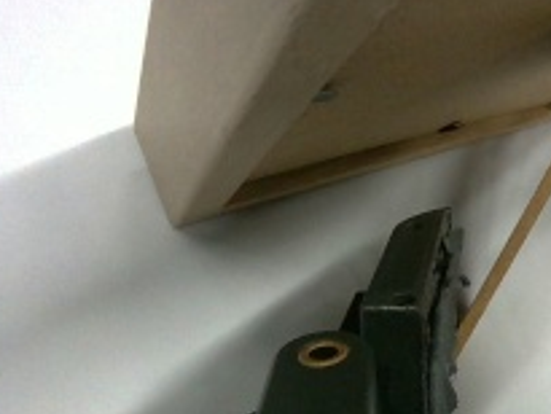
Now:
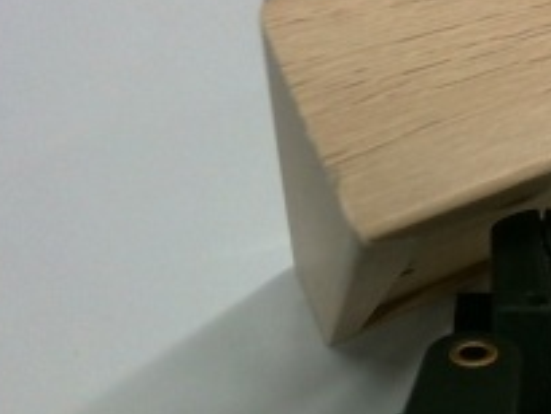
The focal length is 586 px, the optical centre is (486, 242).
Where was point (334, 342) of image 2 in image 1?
[183, 223]
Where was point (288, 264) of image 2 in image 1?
[128, 121]
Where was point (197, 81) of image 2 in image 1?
out of view
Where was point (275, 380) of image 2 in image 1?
[95, 255]
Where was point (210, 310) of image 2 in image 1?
[1, 160]
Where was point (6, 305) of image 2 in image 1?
out of view
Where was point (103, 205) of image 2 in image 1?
out of view
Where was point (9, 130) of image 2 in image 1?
out of view
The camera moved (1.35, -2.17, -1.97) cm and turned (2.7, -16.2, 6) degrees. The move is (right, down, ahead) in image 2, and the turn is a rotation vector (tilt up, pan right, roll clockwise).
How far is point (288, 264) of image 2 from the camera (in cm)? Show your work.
Same point in image 1: (128, 121)
Lens distortion: small
Corrected for the turn = (128, 121) rotated by (-2.7, 16.2, -6) degrees = (320, 187)
Shift in y = 187 - 264 = -77 px
Pixels from centre = 187 - 242 = -55 px
Depth = (focal length × move down - pixels from centre × move ahead) / shift = (586 × (-2.17) - (-55) × (-1.97)) / (-77) = (-1271.62 - 108.35) / (-77) = -1379.97 / (-77) = 17.9 cm
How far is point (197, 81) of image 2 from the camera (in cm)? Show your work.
Same point in image 1: out of view, so can't triangulate
Depth ≈ 22.1 cm
